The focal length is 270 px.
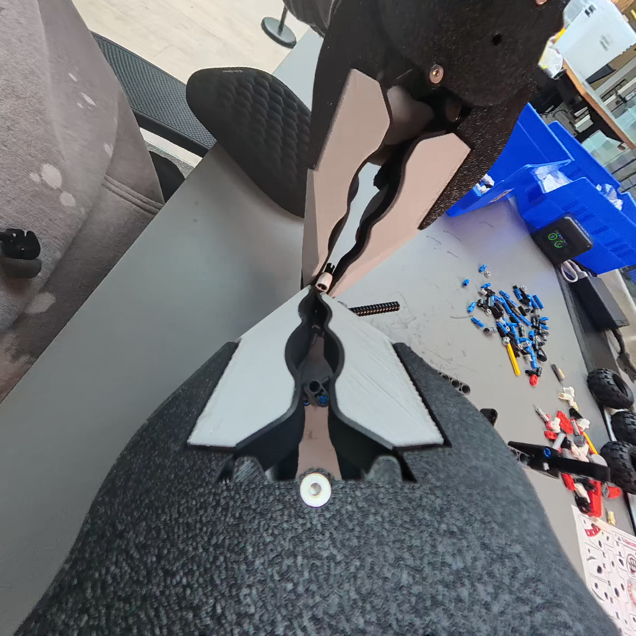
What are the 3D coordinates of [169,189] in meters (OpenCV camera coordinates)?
(-0.167, -0.145, 0.301)

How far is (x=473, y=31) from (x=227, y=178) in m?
0.194

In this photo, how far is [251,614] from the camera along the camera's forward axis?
0.125 feet

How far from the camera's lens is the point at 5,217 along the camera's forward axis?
116mm

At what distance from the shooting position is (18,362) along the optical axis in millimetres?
140

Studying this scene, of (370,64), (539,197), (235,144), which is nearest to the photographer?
(370,64)

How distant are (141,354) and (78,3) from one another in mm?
1873

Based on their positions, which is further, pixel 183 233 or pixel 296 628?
pixel 183 233

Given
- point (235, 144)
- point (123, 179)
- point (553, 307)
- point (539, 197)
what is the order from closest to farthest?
point (123, 179)
point (235, 144)
point (553, 307)
point (539, 197)

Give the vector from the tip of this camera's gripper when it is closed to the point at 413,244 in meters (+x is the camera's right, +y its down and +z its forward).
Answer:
(0.117, -0.075, 0.175)

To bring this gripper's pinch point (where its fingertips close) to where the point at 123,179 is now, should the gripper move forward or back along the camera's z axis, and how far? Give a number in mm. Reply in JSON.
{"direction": "forward", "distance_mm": 46}

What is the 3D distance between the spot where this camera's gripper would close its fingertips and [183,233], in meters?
0.120

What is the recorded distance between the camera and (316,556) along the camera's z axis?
43mm

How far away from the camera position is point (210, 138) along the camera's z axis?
332 mm

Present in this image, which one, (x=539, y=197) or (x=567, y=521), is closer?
(x=567, y=521)

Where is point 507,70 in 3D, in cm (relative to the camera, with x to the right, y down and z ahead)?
(7.8, -10.2, 11.0)

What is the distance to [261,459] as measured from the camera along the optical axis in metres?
0.068

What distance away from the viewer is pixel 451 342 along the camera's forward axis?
0.287 metres

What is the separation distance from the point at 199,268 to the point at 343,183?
0.396 ft

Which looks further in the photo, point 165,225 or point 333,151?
point 165,225

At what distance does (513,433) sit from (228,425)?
0.319 m

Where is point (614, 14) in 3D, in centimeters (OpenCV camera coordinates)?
(293.2, -300.1, 264.1)

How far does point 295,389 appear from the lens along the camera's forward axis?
0.255ft

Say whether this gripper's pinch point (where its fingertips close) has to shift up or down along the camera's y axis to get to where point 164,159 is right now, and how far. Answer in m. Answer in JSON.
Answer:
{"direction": "up", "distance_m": 0.174}

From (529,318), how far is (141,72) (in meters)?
0.598

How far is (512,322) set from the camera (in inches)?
14.22

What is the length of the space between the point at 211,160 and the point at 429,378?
256mm
